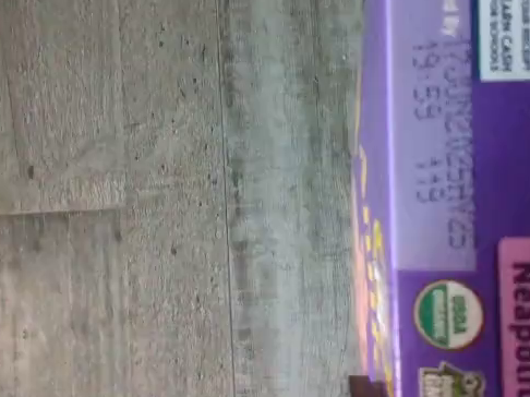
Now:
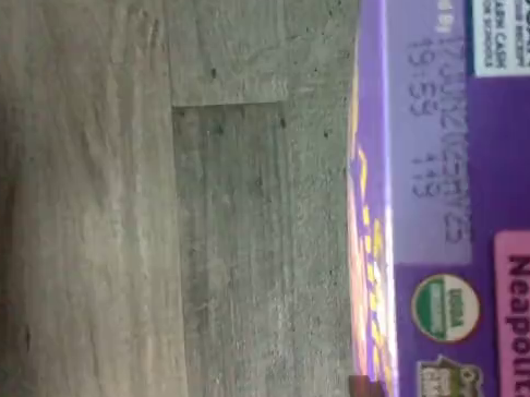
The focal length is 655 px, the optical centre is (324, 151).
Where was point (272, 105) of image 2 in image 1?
[104, 213]
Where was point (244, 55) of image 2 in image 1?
[71, 148]
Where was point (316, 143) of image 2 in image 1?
[161, 262]
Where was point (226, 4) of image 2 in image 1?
[49, 85]
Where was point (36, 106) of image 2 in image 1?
out of view
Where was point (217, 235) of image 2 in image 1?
[30, 383]
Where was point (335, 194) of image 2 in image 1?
[184, 330]
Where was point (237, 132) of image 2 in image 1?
[58, 248]
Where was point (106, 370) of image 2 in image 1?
out of view
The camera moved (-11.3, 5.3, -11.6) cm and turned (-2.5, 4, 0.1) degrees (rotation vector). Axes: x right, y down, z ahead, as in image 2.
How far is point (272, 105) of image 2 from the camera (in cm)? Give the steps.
Match in image 1: (104, 213)
Lens distortion: small
Corrected for the turn = (104, 213) rotated by (2.5, -4, -0.1) degrees = (53, 186)
Parallax in x = 53 - 272 = -219 px
Pixels from centre = 53 - 324 = -271 px
Depth = (focal length · move right - pixels from centre · move ahead) / parallax = (655 · (-11.3) - (-271) · (-11.6)) / (-219) = (-7401.5 - 3143.6) / (-219) = -10545.1 / (-219) = 48.2 cm
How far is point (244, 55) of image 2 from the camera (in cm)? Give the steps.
Match in image 1: (71, 148)
Lens distortion: small
Corrected for the turn = (71, 148) rotated by (2.5, -4, -0.1) degrees = (17, 119)
Parallax in x = 17 - 244 = -227 px
Pixels from centre = 17 - 324 = -307 px
Depth = (focal length · move right - pixels from centre · move ahead) / parallax = (655 · (-11.3) - (-307) · (-11.6)) / (-227) = (-7401.5 - 3561.2) / (-227) = -10962.7 / (-227) = 48.3 cm
